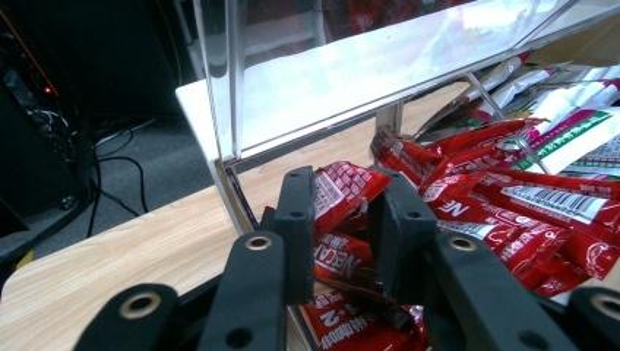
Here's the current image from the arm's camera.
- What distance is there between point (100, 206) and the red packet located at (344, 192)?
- 1525 millimetres
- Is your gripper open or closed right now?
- My gripper is open, with a gap between its fingers.
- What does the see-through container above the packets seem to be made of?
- Clear plastic or acrylic
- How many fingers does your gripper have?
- Two fingers
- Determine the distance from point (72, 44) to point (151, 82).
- 357 millimetres
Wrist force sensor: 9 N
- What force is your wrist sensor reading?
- 9 N
